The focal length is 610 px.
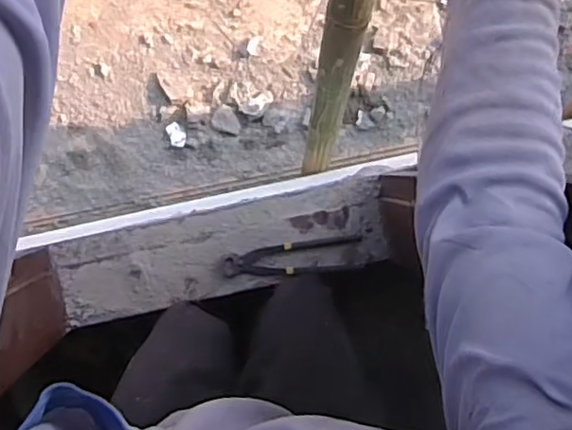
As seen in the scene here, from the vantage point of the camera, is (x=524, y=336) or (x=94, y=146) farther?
(x=94, y=146)

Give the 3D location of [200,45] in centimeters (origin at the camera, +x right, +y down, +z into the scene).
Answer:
(-29.8, -58.7, 213.0)

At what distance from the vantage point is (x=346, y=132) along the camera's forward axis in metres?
2.12

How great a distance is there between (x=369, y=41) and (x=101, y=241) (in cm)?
147.1

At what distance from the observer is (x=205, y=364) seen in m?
0.75

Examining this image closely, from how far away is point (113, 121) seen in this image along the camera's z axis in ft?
6.92

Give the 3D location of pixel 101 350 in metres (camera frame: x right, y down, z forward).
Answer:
(-0.328, 0.242, 1.094)

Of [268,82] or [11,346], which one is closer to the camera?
[11,346]

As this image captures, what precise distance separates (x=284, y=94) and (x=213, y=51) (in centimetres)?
28.6

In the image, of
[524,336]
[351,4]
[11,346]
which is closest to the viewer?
[524,336]

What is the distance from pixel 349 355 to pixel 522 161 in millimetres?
485

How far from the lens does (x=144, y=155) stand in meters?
2.10

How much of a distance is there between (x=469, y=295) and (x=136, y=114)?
1.92 m

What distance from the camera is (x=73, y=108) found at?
2.09 metres

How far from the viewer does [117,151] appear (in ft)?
6.88

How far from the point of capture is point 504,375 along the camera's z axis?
0.30 metres

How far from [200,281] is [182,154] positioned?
1.22 m

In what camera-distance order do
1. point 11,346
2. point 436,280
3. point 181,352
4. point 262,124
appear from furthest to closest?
point 262,124
point 181,352
point 11,346
point 436,280

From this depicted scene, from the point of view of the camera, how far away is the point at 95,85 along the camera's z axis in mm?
2108

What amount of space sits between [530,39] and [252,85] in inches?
70.16

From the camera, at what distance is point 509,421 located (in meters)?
0.28

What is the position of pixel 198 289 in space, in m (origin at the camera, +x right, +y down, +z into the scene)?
(-0.134, 0.113, 0.937)
